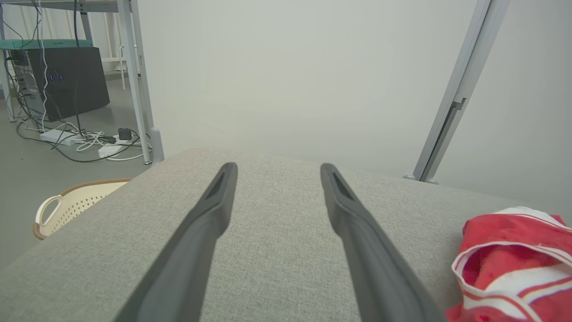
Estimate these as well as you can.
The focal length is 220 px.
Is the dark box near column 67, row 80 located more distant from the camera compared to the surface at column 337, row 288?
Yep.
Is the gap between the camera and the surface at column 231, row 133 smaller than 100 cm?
Yep.
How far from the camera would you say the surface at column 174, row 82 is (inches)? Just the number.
30.1
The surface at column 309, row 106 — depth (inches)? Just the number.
27.4
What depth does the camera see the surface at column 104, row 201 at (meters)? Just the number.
0.320
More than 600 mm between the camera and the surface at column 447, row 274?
Nope.
